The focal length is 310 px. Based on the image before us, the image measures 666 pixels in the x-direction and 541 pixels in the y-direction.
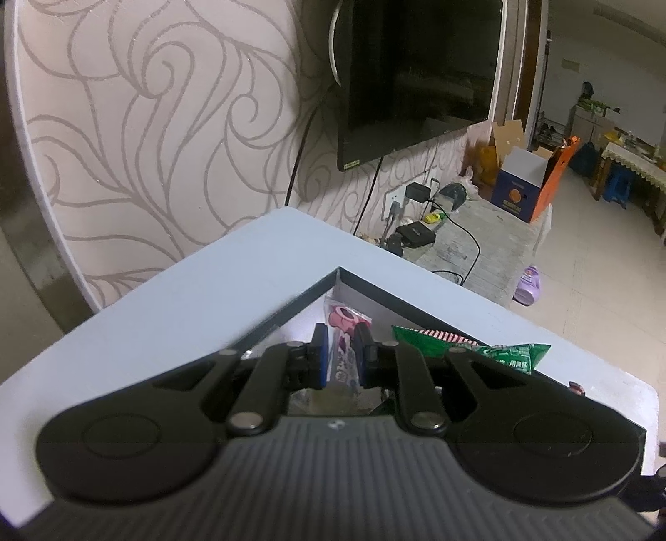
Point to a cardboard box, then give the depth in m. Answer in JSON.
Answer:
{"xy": [525, 187], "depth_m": 1.058}

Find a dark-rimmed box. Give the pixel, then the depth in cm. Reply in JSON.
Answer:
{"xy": [375, 287], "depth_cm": 23.0}

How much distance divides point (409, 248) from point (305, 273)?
0.69m

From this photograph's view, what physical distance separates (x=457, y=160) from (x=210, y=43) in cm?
109.9

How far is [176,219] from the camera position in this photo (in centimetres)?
40.6

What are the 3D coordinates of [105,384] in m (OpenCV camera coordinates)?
(-0.190, 0.104, 0.184)

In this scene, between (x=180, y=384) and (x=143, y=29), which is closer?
(x=180, y=384)

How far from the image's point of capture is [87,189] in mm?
279

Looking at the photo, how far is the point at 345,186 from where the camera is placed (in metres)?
0.69

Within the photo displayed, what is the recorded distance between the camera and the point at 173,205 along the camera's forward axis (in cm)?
39.4

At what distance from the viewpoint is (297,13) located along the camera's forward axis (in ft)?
1.24

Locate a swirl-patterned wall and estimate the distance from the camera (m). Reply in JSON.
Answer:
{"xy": [158, 125], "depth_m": 0.322}

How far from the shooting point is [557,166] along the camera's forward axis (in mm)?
964

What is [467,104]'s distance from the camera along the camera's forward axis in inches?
33.16

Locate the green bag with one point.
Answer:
(504, 354)

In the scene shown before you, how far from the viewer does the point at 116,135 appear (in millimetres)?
282

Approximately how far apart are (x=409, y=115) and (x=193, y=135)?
45.1 cm

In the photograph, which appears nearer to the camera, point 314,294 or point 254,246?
point 314,294

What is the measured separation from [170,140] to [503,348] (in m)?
0.42

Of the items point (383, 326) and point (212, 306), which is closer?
point (383, 326)

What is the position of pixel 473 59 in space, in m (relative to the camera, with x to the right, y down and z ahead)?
(0.426, -0.620, 0.743)

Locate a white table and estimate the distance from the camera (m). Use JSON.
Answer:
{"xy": [200, 300], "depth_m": 0.269}
